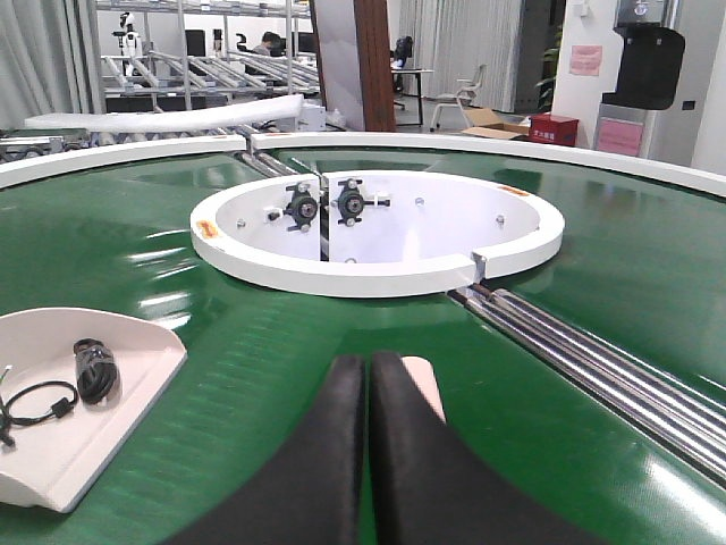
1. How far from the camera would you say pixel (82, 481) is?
Estimated at 16.7 inches.
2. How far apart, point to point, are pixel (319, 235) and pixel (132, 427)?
About 30.3 inches apart.
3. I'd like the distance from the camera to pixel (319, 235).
The depth is 48.3 inches.
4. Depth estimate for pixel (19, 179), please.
47.8 inches from the camera.
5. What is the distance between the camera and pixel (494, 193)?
The camera is 44.9 inches from pixel (494, 193).
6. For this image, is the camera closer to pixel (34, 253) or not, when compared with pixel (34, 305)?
No.
